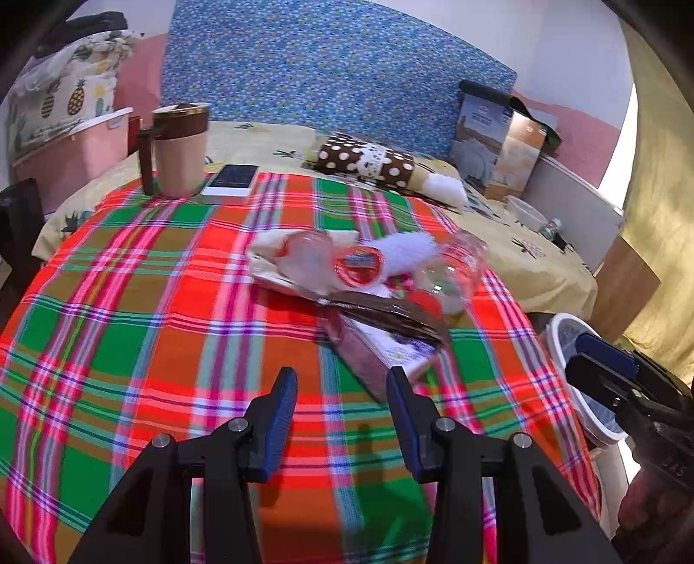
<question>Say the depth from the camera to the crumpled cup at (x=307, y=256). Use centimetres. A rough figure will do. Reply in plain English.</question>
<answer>That's 20 cm.</answer>
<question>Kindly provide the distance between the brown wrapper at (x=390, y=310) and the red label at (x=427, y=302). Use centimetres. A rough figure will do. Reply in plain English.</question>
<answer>roughly 4 cm</answer>
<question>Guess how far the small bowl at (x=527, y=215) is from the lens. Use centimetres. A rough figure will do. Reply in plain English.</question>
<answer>Estimated at 94 cm.</answer>
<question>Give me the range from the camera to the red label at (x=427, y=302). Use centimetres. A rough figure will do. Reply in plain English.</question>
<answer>The camera is 19 cm from the red label at (x=427, y=302).</answer>
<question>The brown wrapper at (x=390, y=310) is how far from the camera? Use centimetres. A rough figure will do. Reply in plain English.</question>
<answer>About 17 cm.</answer>
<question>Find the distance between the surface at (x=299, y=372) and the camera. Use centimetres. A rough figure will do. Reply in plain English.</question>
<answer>17 cm or so.</answer>
